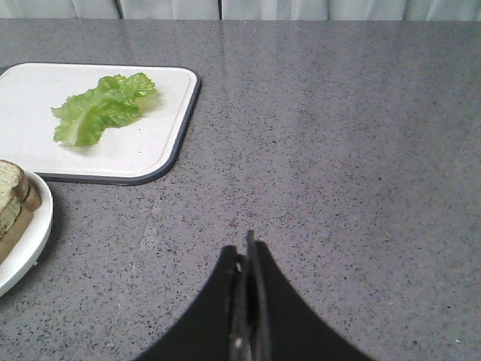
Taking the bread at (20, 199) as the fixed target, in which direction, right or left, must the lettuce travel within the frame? Left.
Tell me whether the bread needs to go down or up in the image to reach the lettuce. Up.
